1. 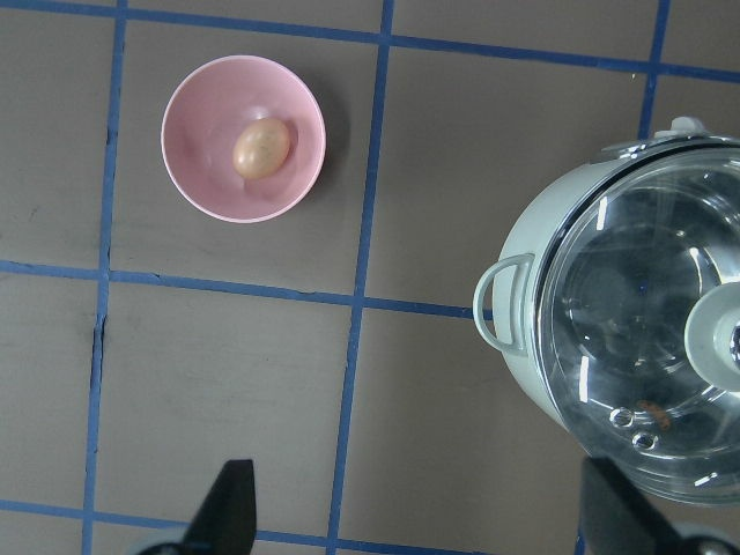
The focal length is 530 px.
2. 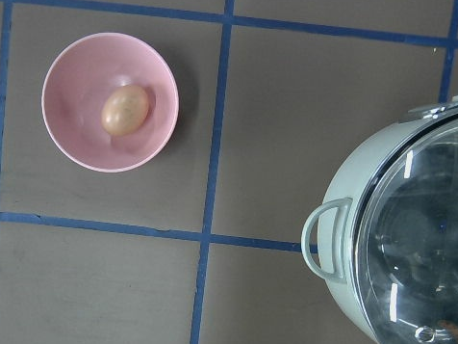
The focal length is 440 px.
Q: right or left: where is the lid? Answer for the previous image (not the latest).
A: Right
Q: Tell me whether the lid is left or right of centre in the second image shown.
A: Right
